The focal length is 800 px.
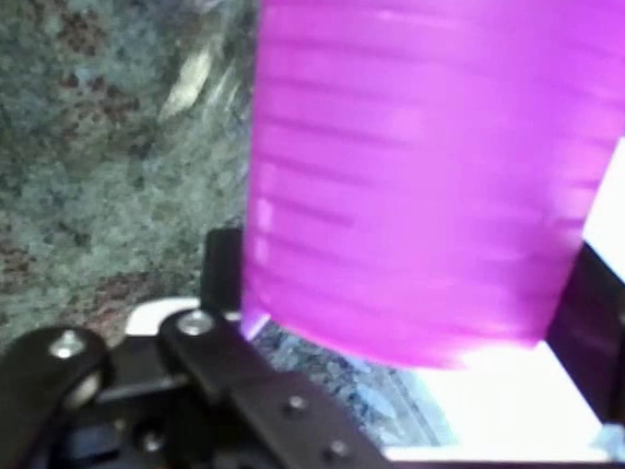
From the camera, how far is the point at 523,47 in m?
0.12

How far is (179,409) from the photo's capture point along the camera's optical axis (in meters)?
0.12

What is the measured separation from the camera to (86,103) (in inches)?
9.03

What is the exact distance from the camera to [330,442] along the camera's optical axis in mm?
91

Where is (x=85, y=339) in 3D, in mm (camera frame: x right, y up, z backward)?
(-33, -15, -114)

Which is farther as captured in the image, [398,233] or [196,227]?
[196,227]

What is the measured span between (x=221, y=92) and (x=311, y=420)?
0.541 ft

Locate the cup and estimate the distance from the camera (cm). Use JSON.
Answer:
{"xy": [455, 91], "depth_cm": 11.8}

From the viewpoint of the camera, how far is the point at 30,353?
0.11m

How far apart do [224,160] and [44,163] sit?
0.187 ft

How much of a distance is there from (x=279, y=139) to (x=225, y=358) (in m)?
0.04

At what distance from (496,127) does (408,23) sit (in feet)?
0.07

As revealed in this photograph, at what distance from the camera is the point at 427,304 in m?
0.13

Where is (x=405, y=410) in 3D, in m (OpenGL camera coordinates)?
(0.041, -0.079, -0.371)

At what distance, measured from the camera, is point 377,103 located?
0.398 feet

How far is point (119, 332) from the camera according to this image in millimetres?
285

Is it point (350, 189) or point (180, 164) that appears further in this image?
point (180, 164)

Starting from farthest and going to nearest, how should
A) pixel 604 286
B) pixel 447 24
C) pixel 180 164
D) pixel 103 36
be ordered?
pixel 180 164 → pixel 103 36 → pixel 604 286 → pixel 447 24
